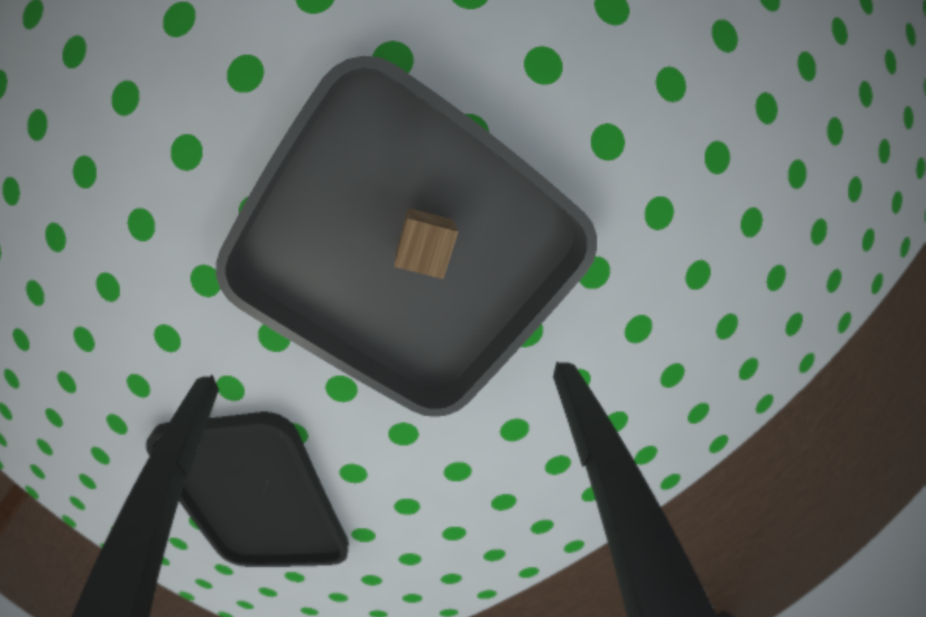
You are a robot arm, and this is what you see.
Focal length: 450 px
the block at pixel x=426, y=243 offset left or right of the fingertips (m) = right by 0.016
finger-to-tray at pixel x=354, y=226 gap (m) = 0.126
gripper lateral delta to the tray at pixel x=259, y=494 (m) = left by 0.110
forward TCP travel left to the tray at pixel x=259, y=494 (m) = 0.084
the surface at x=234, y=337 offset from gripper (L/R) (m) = left by 0.097
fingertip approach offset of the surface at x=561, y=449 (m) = 0.093
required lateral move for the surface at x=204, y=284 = left
